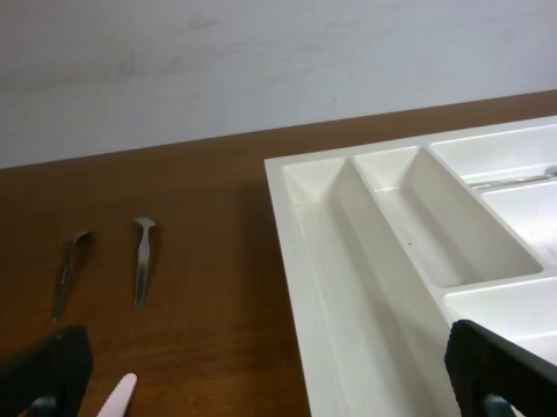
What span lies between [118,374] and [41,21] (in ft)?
1.534

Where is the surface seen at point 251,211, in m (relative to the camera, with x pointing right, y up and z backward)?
(-0.031, -0.003, -0.426)

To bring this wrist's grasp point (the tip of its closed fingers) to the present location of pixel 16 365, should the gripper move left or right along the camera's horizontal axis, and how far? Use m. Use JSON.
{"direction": "left", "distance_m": 0.047}

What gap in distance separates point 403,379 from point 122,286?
251 millimetres

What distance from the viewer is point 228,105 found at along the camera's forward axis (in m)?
0.579

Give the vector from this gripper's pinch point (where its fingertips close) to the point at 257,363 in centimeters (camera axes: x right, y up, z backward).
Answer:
(-1.3, -7.8, -17.5)

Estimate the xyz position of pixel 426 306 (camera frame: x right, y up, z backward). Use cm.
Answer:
(10.3, -6.9, -26.4)

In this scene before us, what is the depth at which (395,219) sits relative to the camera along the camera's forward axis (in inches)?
15.71

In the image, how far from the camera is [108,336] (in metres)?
0.301

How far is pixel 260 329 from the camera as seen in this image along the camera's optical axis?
0.963ft

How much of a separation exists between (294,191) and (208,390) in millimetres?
217

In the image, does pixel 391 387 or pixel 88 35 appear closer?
pixel 391 387

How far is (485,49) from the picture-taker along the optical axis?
1.896 feet

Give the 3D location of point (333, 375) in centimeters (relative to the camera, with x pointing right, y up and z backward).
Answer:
(3.0, -9.3, -20.8)

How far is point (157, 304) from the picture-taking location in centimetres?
32.5

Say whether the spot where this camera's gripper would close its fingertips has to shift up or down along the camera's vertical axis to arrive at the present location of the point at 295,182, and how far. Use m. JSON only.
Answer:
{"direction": "up", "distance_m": 0.062}

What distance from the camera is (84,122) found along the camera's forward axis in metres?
0.563

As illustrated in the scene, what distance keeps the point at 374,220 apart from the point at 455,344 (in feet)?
0.829

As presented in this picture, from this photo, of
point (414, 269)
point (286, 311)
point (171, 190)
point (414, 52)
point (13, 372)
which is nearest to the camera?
point (13, 372)

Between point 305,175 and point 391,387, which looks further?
point 305,175

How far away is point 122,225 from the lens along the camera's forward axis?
16.88 inches

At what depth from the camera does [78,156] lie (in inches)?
23.33

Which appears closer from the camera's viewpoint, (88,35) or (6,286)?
(6,286)

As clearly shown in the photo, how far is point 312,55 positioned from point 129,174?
31.7 centimetres

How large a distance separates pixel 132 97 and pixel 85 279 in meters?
0.304

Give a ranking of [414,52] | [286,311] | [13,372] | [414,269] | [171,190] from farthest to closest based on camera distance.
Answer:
1. [414,52]
2. [171,190]
3. [286,311]
4. [414,269]
5. [13,372]

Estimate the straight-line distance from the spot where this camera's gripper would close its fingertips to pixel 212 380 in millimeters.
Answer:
194
